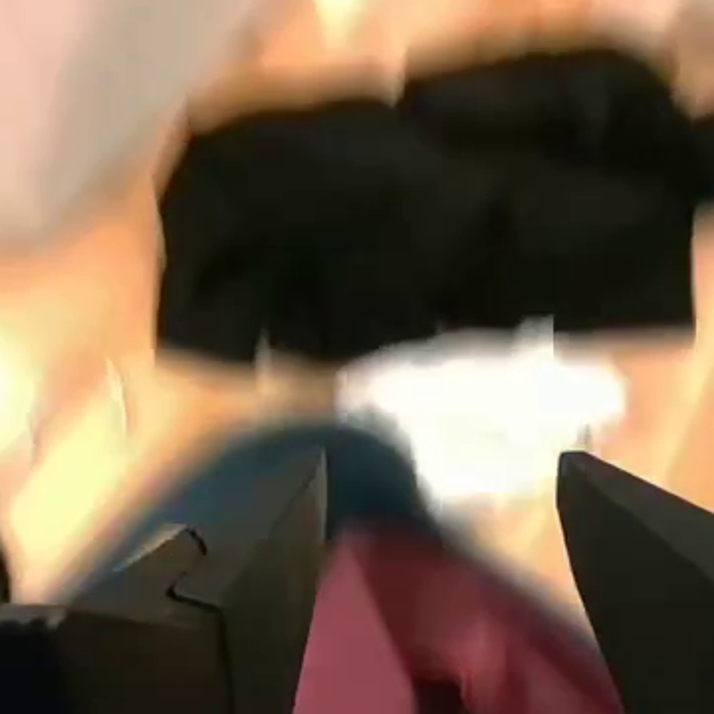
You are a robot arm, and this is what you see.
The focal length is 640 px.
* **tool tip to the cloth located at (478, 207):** 23.2cm
